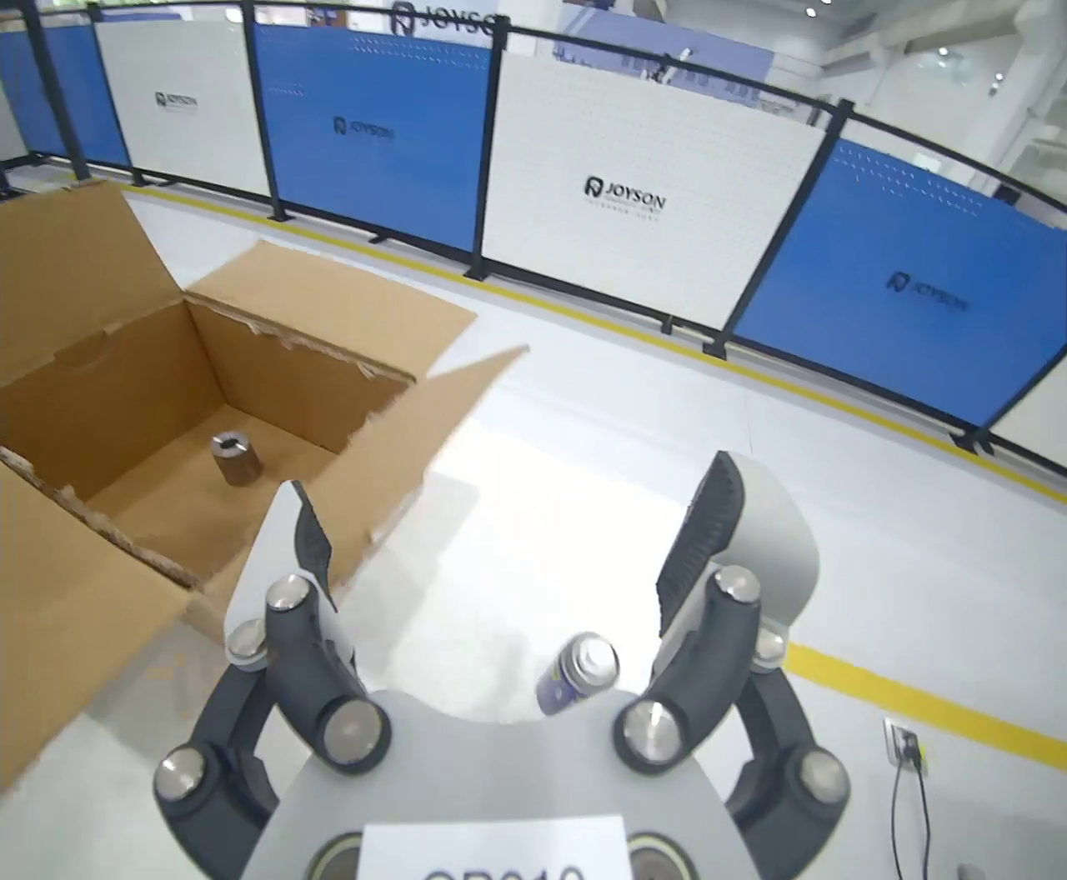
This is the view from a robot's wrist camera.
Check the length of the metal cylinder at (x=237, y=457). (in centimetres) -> roughly 6 cm
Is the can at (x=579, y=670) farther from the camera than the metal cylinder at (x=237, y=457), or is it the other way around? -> the metal cylinder
